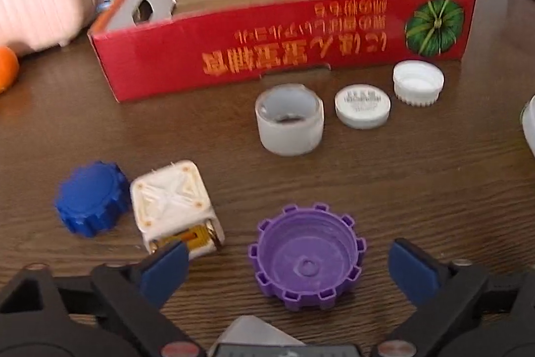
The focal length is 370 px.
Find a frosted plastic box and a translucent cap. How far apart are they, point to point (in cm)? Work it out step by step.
Frosted plastic box: pixel (260, 331), depth ≈ 12.8 cm
Translucent cap: pixel (290, 126), depth ≈ 22.9 cm
Difference across the image ≈ 8.4 cm
Depth difference = 22.9 − 12.8 = 10.1 cm
Total distance = √(difference across the image² + depth difference²) = √(8.4² + 10.1²) = 13.1 cm
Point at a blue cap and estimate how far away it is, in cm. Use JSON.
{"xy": [92, 192], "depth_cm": 20.9}
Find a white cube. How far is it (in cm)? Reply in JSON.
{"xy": [173, 207], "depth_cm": 17.9}
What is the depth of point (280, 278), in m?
0.17
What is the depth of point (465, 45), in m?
0.31
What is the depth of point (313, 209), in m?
0.19
